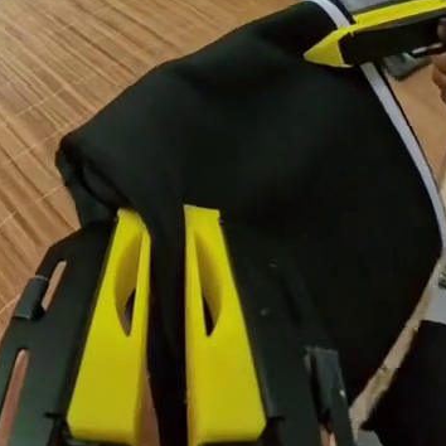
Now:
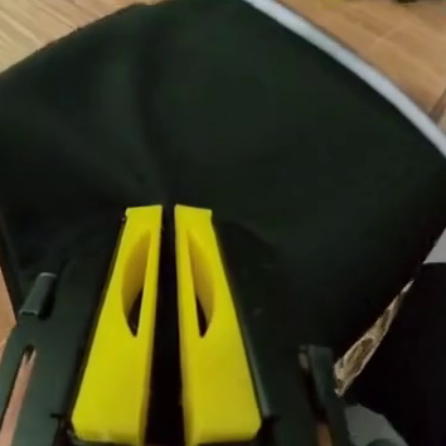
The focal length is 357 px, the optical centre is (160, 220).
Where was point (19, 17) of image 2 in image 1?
[59, 69]
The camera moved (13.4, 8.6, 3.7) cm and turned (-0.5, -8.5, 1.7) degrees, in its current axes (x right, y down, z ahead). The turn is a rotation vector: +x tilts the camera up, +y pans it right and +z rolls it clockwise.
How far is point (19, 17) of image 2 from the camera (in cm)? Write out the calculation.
In image 1: (59, 69)
Lens distortion: too large to triangulate
Estimated depth ≈ 47.2 cm
